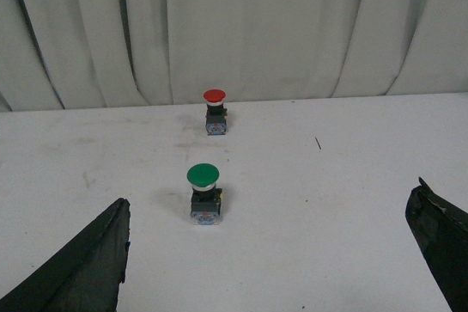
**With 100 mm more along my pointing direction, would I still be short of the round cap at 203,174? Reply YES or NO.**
YES

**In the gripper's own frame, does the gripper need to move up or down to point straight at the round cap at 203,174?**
down

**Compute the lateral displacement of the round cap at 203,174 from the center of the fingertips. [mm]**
left: 38

